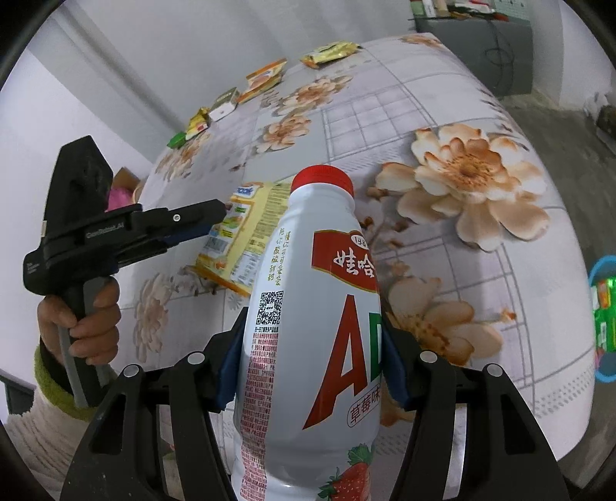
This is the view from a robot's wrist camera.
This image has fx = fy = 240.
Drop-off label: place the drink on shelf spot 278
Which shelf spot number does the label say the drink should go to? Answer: 278
How far does the camera sit from the spot at pixel (196, 344)? No need to be exact. Answer: I'd say 18 cm.
How far off is the spot at pixel (131, 220) from whoever took this picture? No need to be exact. Answer: Its depth is about 11 cm.
In this picture, how far from the camera is the spot at pixel (360, 417)? No need to be exact. Answer: About 7 cm.
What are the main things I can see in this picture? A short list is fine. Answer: bottle, snack packets, floral tablecloth, hand, black gripper
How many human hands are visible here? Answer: one
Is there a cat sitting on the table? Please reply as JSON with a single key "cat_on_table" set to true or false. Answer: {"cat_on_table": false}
